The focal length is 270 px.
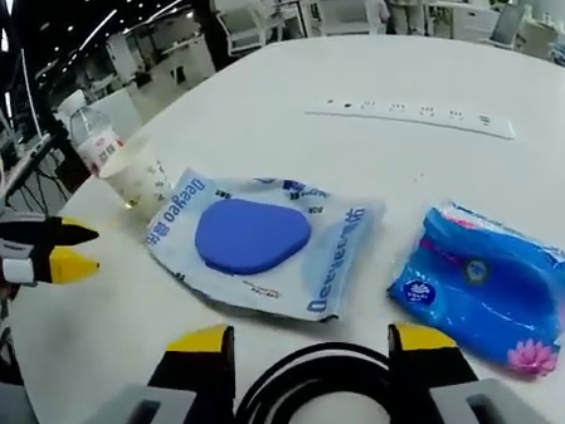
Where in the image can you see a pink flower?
(532, 357)

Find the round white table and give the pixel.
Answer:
(558,189)

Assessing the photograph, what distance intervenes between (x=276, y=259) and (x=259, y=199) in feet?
0.251

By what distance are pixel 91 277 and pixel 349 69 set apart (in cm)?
54.9

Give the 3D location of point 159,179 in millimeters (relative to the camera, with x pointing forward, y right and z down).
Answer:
(269, -136, -36)

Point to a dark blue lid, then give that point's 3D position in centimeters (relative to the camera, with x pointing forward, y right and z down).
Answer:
[262, 243], at (19.8, -1.5, 2.3)

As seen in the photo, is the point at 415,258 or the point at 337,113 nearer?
the point at 415,258

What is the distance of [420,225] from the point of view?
0.185m

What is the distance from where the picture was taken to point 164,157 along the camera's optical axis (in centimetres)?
39.4

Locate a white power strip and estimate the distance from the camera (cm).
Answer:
[413, 117], 28.8 cm

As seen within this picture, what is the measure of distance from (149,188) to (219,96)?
0.361 meters

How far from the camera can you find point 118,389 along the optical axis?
0.150m

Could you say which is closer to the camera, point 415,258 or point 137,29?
point 415,258

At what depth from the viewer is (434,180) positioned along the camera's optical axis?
211 millimetres

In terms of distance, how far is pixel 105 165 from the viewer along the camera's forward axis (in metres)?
0.258

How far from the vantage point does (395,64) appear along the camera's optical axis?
1.442ft

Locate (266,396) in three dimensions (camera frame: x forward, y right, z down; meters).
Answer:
(0.126, -0.012, 0.106)

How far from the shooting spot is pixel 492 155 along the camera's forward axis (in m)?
0.211

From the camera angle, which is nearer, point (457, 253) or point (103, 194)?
point (457, 253)

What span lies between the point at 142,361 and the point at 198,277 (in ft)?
0.286

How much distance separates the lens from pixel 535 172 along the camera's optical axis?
0.177m
